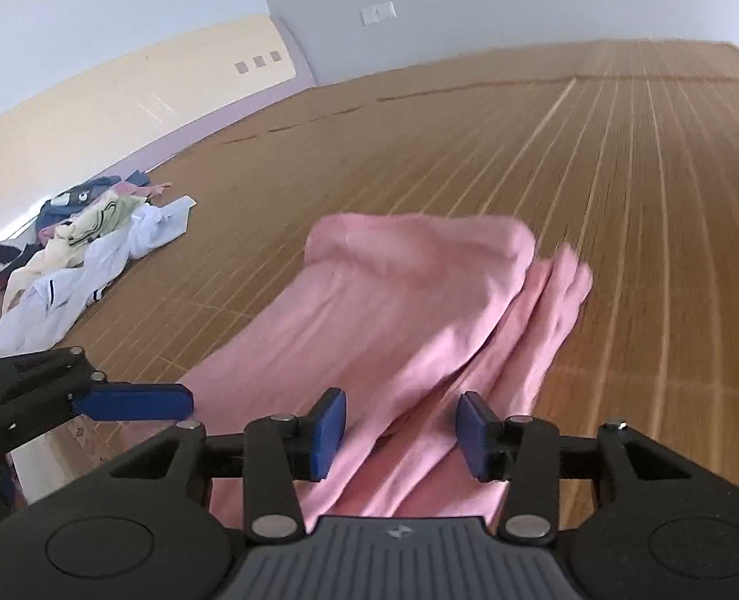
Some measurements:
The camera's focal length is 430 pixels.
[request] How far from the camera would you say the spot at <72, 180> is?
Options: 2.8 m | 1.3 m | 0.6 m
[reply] 1.3 m
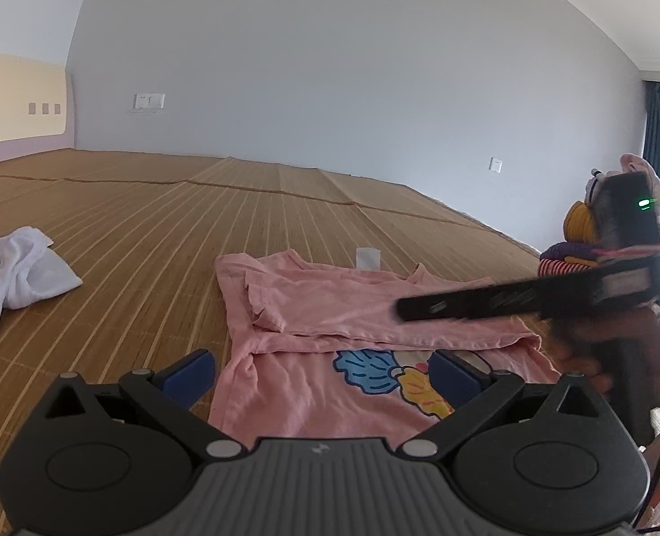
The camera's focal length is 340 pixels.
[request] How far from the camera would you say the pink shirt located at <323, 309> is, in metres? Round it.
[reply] 0.3 m
